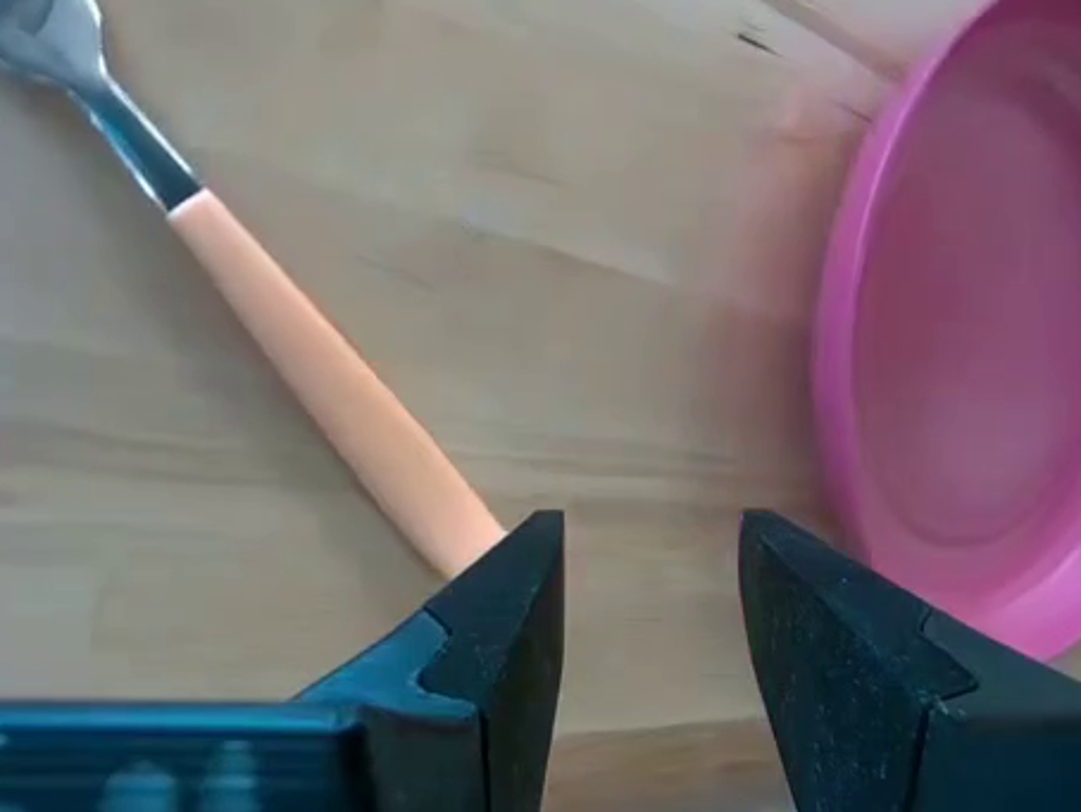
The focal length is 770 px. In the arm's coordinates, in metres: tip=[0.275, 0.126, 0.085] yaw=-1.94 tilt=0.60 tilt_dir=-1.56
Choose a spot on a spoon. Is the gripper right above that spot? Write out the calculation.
Spoon: at (27, 17)
Spot straight below the gripper: (422, 446)
Gap right in the image ≈ -0.073 m
Gap up in the image ≈ 0.087 m
Image right, in the arm's axes = (cos(yaw), sin(yaw)) = (cos(-1.94), sin(-1.94)) = (-0.361, -0.933)
Image up, in the arm's axes = (-sin(yaw), cos(yaw)) = (0.933, -0.361)
Move = gap right × image right + gap up × image up = -0.073 × (-0.361, -0.933) + 0.087 × (0.933, -0.361) = (0.108, 0.037) m
Target = tip + move = (0.275, 0.126) + (0.108, 0.037) = (0.383, 0.163) m
Distance to move = √(0.108² + 0.037²) = 0.114 m
Lined up (within 0.02 m)? 0.114 ≥ 0.02, so no
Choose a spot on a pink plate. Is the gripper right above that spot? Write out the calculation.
Pink plate: at (1022, 325)
Spot straight below the gripper: (422, 446)
Gap right in the image ≈ 0.248 m
Gap up in the image ≈ 0.026 m
Image right, in the arm's axes = (cos(yaw), sin(yaw)) = (cos(-1.94), sin(-1.94)) = (-0.361, -0.933)
Image up, in the arm's axes = (-sin(yaw), cos(yaw)) = (0.933, -0.361)
Move = gap right × image right + gap up × image up = 0.248 × (-0.361, -0.933) + 0.026 × (0.933, -0.361) = (-0.065, -0.241) m
Target = tip + move = (0.275, 0.126) + (-0.065, -0.241) = (0.210, -0.115) m
Distance to move = √((-0.065)² + (-0.241)²) = 0.250 m
Lined up (within 0.02 m)? 0.250 ≥ 0.02, so no
